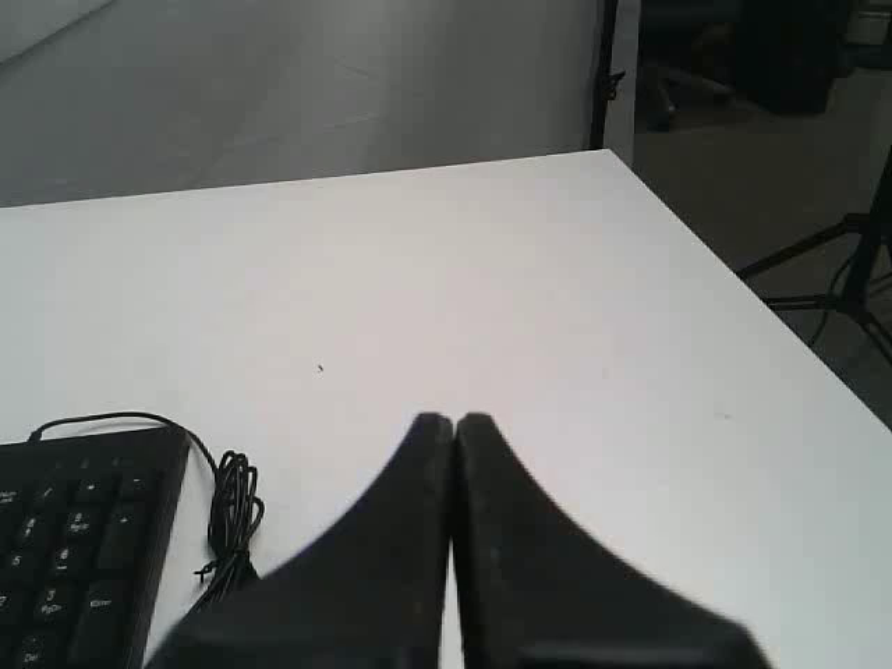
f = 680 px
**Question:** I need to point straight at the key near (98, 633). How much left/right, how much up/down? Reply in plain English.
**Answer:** Needs 0.124m to the left and 0.122m down to point at the key near (98, 633).

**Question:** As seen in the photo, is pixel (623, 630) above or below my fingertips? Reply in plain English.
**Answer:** Pixel (623, 630) appears below the fingertips in the photo.

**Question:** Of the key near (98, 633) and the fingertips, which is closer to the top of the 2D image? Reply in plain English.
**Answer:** The fingertips are nearer the top of the 2D image than the key near (98, 633).

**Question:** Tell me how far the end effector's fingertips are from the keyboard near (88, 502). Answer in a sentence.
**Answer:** I estimate 0.239m.

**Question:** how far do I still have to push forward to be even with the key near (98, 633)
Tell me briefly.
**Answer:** Approximately 0.091m.

